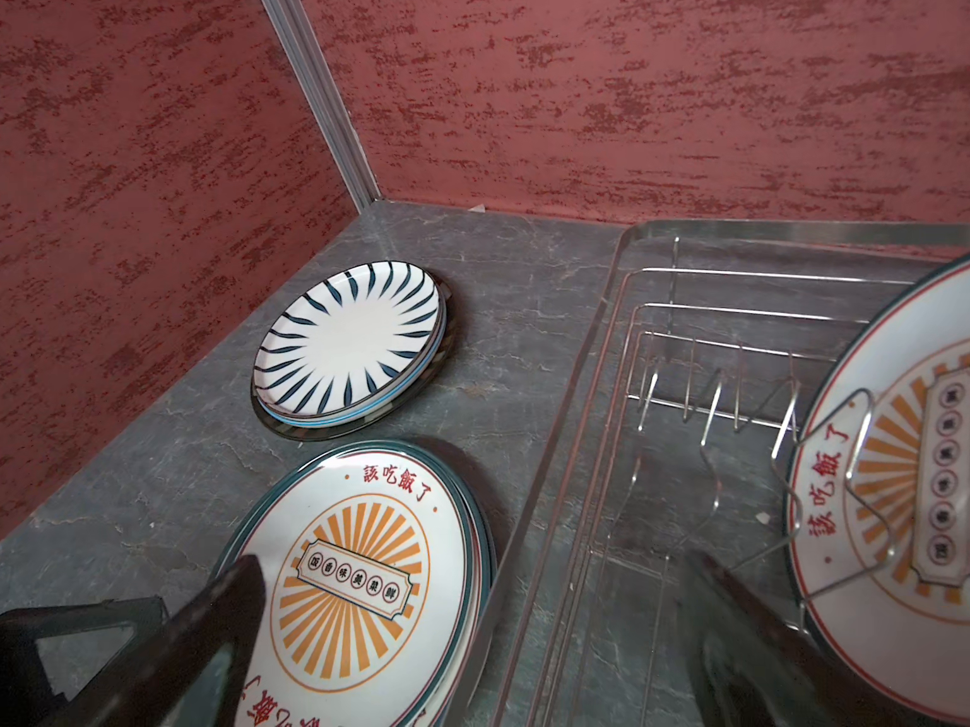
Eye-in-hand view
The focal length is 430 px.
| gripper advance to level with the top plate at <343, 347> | 326mm |
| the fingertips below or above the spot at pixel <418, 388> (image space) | Below |
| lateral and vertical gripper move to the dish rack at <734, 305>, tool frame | 241mm to the right, 56mm down |
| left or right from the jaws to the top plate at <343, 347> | Left |
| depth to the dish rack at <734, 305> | 373mm |
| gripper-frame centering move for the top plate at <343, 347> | 120mm to the left, 117mm down |
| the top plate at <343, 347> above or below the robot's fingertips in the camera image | Above |
